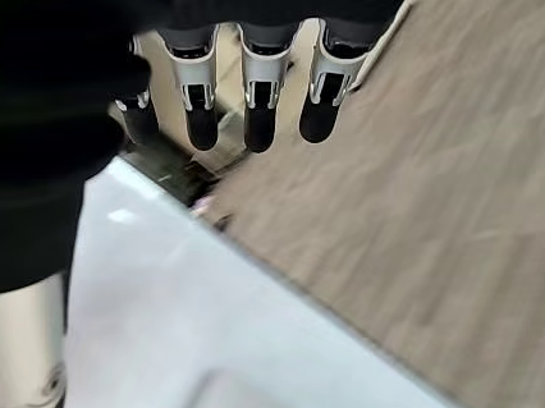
What is the distance between the camera and the surface at column 30, row 360?
6.2 cm
How far apart, point to point, are the surface at column 516, row 313 and the surface at column 49, row 399?
111.3 cm
i need the depth for the surface at column 324, row 119
18.7 cm
Judging by depth only, is the surface at column 191, row 70 nearer to the viewer than the surface at column 49, row 399?
no
Straight-line distance, the surface at column 191, row 70 to the surface at column 28, row 390?
12.0 cm
What is the depth value of the surface at column 55, row 285?
6.1 cm
The surface at column 516, row 313 is it farther from camera than the surface at column 28, row 390?
yes
